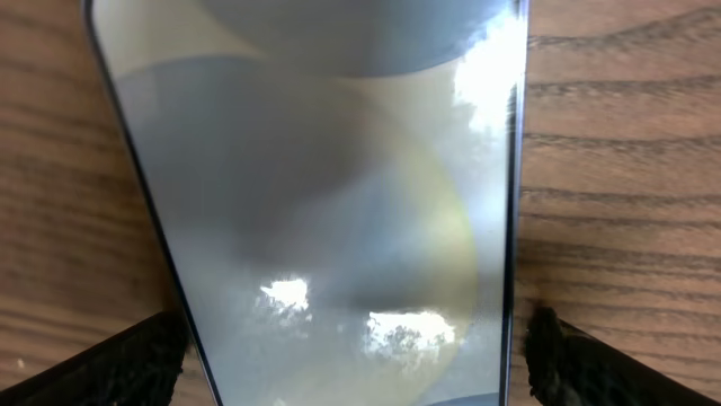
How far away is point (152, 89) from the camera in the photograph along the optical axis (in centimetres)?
7.5

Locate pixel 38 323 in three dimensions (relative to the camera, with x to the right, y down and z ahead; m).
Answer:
(-0.088, 0.033, 0.099)

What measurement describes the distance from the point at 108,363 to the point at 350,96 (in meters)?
0.07

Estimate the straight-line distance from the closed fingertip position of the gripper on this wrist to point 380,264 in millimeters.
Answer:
21

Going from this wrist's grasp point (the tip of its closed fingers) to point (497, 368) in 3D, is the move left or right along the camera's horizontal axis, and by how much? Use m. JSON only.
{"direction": "right", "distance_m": 0.037}

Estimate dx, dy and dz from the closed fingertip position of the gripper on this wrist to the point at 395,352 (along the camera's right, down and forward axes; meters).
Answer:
(0.010, 0.006, 0.001)

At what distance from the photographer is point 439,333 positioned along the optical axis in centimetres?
9.4

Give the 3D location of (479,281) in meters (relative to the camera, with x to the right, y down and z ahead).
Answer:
(0.029, 0.019, 0.089)

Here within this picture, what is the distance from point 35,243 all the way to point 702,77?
0.506ft

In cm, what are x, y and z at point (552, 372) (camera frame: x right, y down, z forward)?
(4.6, 4.1, 8.8)

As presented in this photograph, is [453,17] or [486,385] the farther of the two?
[486,385]

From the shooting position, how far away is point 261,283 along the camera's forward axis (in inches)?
3.58

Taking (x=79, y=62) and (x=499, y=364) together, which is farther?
(x=499, y=364)

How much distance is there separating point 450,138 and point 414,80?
0.01m

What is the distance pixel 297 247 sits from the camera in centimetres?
8.7

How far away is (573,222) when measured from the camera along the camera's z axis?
8.5cm

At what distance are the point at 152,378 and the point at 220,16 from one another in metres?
0.08

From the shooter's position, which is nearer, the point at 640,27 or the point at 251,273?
the point at 640,27

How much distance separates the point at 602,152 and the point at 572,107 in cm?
1.3

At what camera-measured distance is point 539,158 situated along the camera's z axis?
0.261 feet

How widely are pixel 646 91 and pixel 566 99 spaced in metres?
0.02

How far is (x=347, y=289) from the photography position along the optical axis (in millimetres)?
91

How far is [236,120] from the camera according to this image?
2.98 inches

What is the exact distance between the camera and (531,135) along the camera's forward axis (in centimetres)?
7.8
